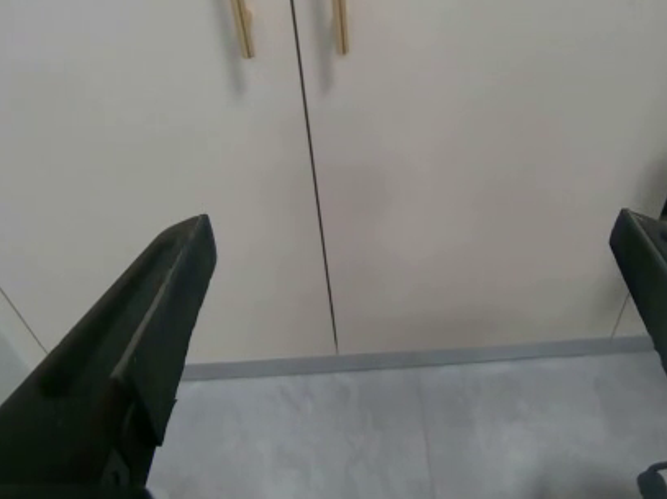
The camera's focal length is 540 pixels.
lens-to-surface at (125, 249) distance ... 66.7 cm.
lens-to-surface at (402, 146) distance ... 55.9 cm.
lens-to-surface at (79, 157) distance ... 58.1 cm.
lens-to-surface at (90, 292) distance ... 71.9 cm.
